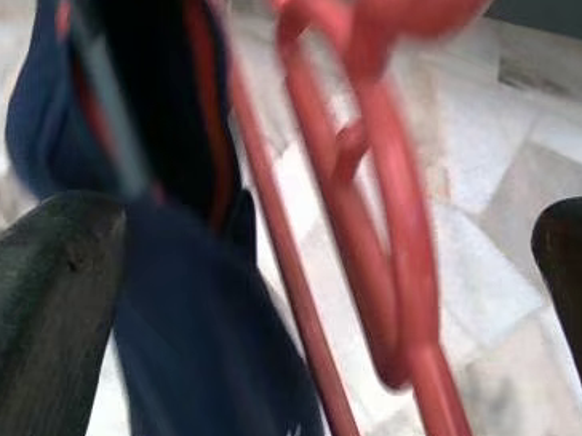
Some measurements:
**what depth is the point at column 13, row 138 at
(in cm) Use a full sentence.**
The camera sees the point at column 13, row 138 at a depth of 16.0cm.

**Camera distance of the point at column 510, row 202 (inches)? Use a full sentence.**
Relative to the camera, the point at column 510, row 202 sits at a depth of 38.3in.

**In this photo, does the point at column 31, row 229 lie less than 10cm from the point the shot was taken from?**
Yes.

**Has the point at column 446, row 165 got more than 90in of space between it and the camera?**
No.

